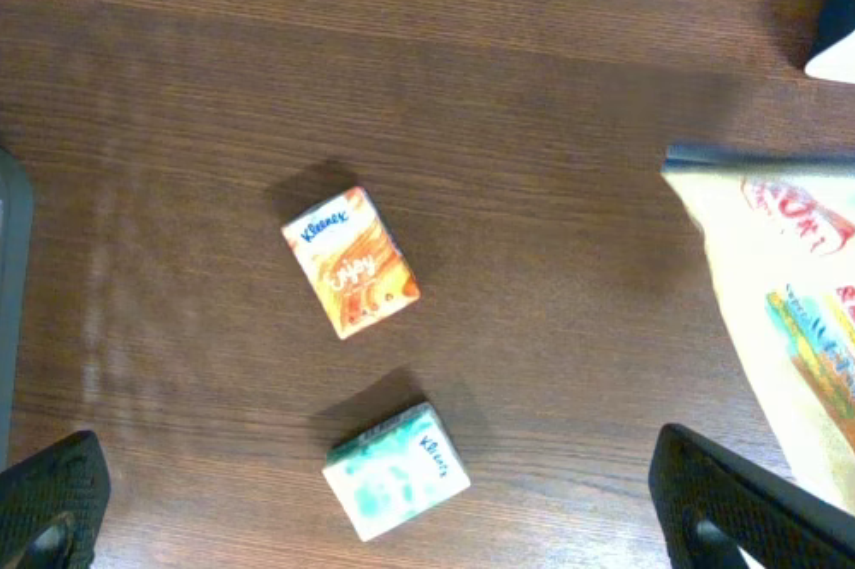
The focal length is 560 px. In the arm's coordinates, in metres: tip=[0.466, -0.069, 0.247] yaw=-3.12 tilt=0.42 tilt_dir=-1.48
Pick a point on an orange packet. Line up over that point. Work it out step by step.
Orange packet: at (341, 243)
Spot straight below the gripper: (393, 306)
Error right in the image ≈ -0.031 m
Error up in the image ≈ 0.036 m
Image right, in the arm's axes = (cos(yaw), sin(yaw)) = (cos(-3.12), sin(-3.12)) = (-1.000, -0.022)
Image up, in the arm's axes = (-sin(yaw), cos(yaw)) = (0.022, -1.000)
Move = error right · image right + error up · image up = -0.031 · (-1.000, -0.022) + 0.036 · (0.022, -1.000) = (0.032, -0.035) m
New position = tip + move = (0.466, -0.069) + (0.032, -0.035) = (0.498, -0.104) m
Distance to move = √(0.032² + (-0.035)²) = 0.047 m
Lined up to begin with (within 0.02 m)? 0.047 ≥ 0.02, so no
